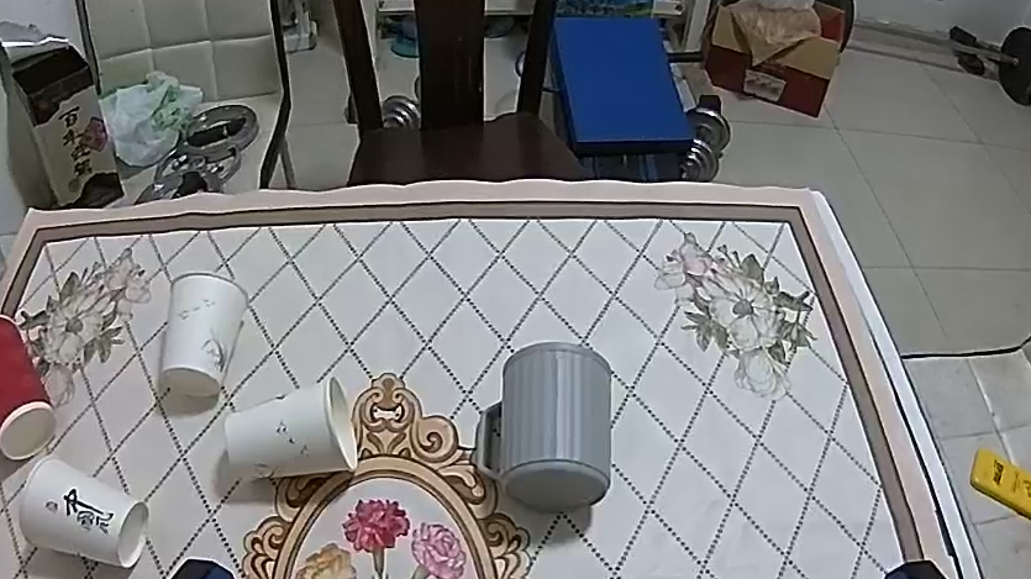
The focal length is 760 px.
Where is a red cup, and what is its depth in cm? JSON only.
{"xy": [0, 384], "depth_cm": 51.0}
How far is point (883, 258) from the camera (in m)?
1.81
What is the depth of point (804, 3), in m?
1.98
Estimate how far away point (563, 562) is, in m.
0.54
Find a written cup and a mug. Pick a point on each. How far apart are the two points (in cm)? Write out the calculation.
Written cup: pixel (84, 514), depth ~ 46.3 cm
Mug: pixel (556, 421), depth ~ 52.3 cm
Difference in the image plane ~ 34.7 cm
Depth difference = 52.3 - 46.3 = 6.0 cm
Straight-line distance = sqrt(difference in the image plane**2 + depth difference**2) = sqrt(34.7**2 + 6.0**2) = 35.2 cm
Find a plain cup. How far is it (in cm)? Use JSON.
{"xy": [290, 431], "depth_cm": 51.9}
